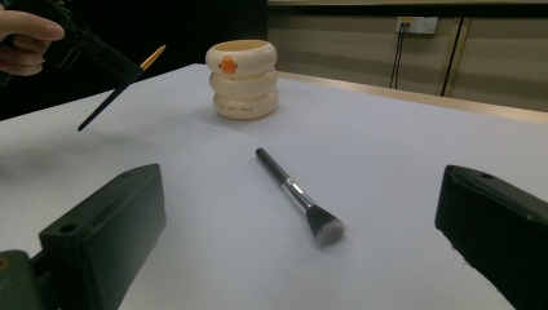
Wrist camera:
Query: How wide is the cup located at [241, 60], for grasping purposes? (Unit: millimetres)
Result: 97mm, roughly.
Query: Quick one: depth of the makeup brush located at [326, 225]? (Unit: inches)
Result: The camera is 8.2in from the makeup brush located at [326, 225].
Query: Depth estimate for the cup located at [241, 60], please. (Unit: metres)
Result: The depth is 0.363m.
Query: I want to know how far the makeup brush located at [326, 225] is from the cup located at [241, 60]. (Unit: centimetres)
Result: It comes to 24.8cm.
